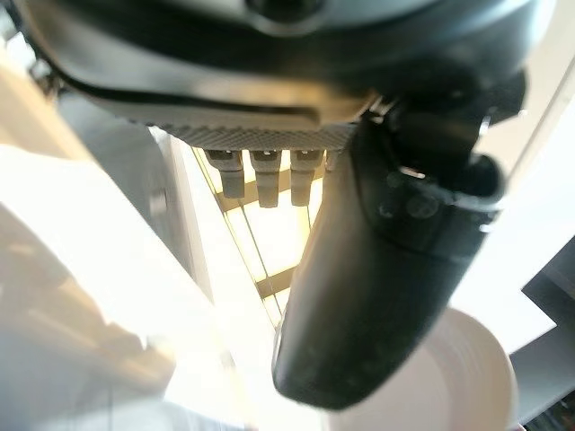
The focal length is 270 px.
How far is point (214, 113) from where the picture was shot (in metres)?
0.060

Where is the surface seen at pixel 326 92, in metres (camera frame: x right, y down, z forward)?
(0.005, -0.025, 0.052)

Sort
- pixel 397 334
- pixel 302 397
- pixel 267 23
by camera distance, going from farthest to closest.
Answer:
pixel 302 397, pixel 397 334, pixel 267 23

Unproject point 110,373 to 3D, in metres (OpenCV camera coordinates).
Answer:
(-0.069, 0.054, 0.100)

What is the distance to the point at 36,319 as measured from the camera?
0.278ft

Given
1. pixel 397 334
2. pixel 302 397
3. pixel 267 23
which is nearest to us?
pixel 267 23

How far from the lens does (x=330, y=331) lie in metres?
0.071

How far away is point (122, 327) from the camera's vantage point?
0.362 feet

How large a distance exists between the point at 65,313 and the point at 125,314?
0.98 inches

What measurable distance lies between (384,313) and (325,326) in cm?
1.7

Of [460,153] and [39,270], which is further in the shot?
[39,270]

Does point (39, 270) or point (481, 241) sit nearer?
point (481, 241)

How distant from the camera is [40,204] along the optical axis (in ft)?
0.292

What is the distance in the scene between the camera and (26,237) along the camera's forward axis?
0.272 ft

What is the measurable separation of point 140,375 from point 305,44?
128 millimetres

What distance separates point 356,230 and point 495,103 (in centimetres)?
3.8

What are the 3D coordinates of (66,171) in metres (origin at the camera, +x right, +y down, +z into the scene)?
(-0.090, -0.021, 0.105)

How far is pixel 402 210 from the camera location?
51mm

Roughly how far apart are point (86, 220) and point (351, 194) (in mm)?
106

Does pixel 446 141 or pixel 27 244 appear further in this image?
pixel 27 244

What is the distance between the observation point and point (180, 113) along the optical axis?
6.0cm

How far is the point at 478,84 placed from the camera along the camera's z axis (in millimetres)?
51

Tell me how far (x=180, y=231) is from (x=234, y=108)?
1.185 ft
